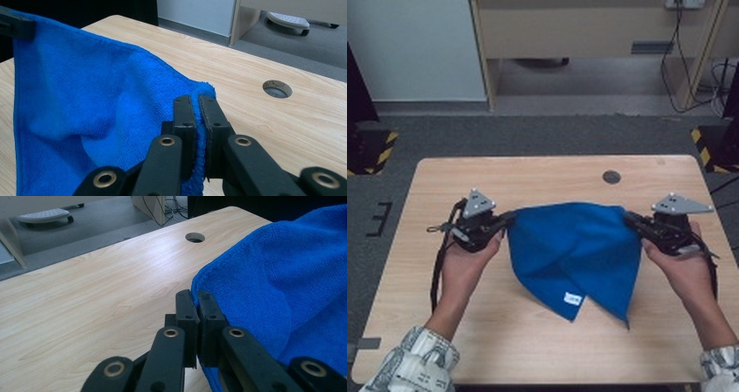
- Tell me how far into the scene pixel (324, 19) sits, measured from the camera. Answer in a sentence.
- That's 43.9 in.
- Tell me how far into the scene pixel (213, 26) sits, measured from the camera. Answer in a sentence.
- That's 61.5 in.
- Tell me how far into the scene pixel (319, 43) sits, measured from the camera. Answer in a sentence.
- That's 58.7 in.
- Tell me how far into the scene pixel (27, 137) sits, measured from the camera. Answer in a sentence.
- That's 7.5 in.
- Tell me how far into the scene pixel (232, 150) sits, measured from the camera. Answer in a sentence.
- That's 2.5 in.
